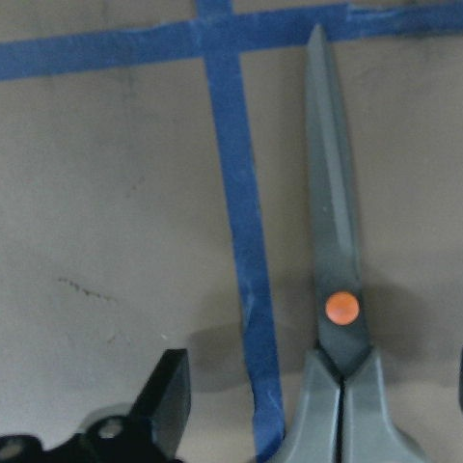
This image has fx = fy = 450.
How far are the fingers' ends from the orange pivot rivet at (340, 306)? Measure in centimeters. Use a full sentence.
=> The orange pivot rivet at (340, 306) is located 4.3 centimeters from the end effector's fingertips.
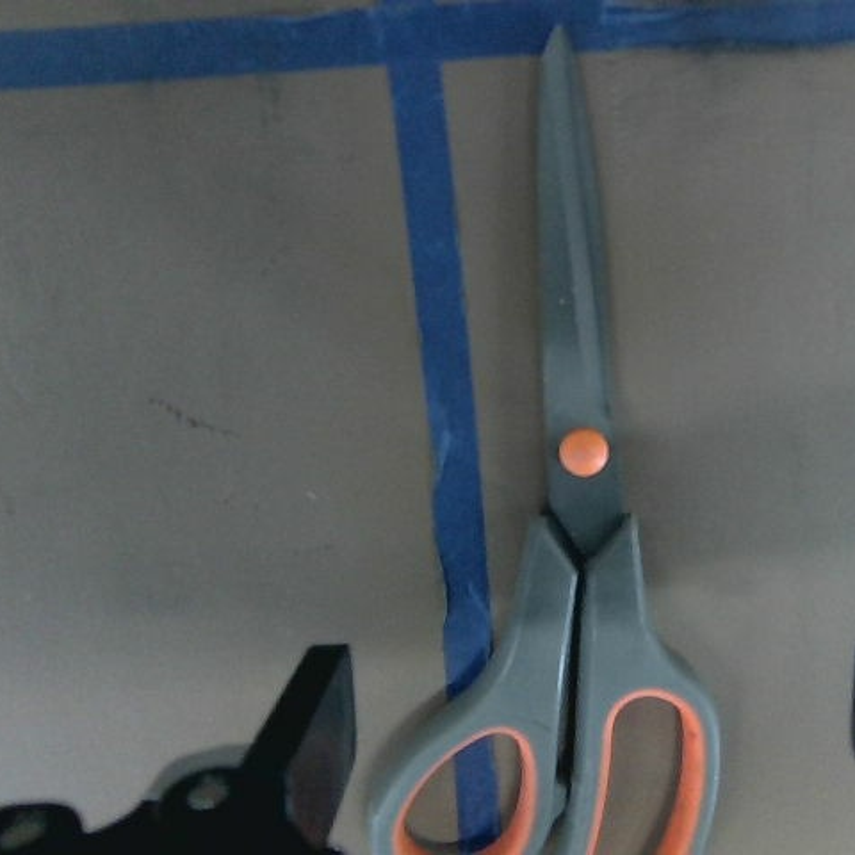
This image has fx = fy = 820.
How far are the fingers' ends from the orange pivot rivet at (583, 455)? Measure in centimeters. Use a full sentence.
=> The orange pivot rivet at (583, 455) is located 5.3 centimeters from the end effector's fingertips.
